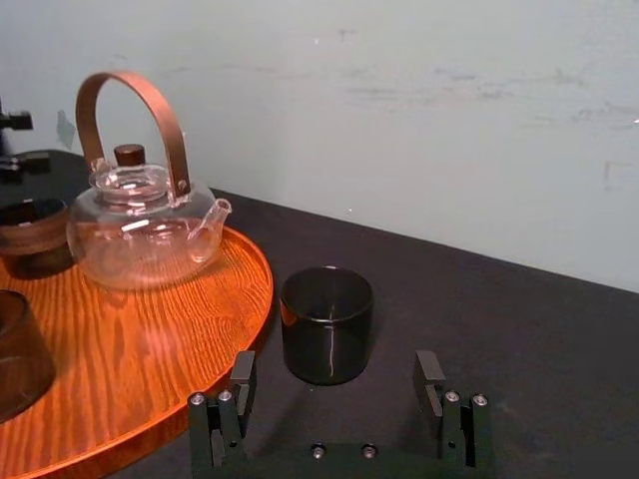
Prompt: Can you tell me which is farther away, the spot at pixel column 554, row 403 or the tray at column 151, row 330? Reply in plain English.
Response: The tray at column 151, row 330 is further away.

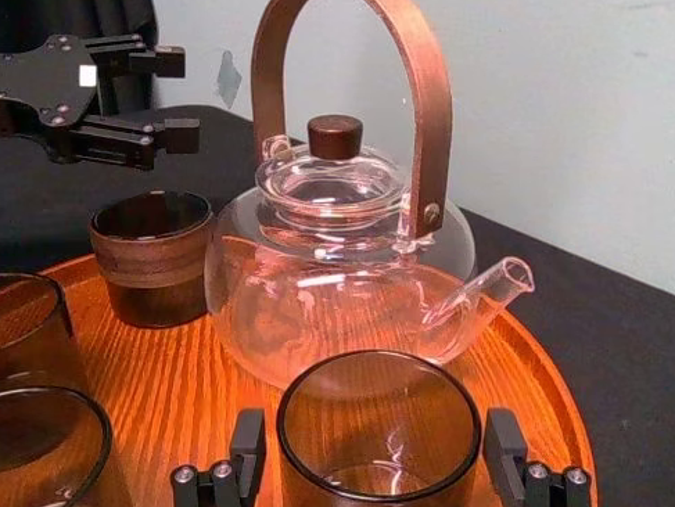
Prompt: Can you tell me which is farther away, the spot at pixel column 42, row 475 or the spot at pixel column 567, row 247? Reply in plain English.
Response: The spot at pixel column 567, row 247 is further away.

